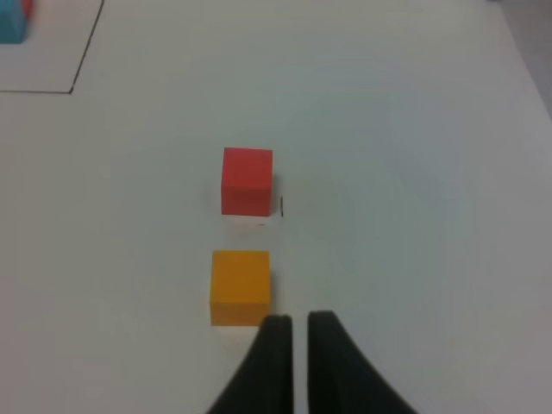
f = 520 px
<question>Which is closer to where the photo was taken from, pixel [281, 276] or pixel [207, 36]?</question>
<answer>pixel [281, 276]</answer>
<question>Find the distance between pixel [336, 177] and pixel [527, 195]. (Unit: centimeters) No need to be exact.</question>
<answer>17 cm</answer>
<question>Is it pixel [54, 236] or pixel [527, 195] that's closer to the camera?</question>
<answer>pixel [54, 236]</answer>
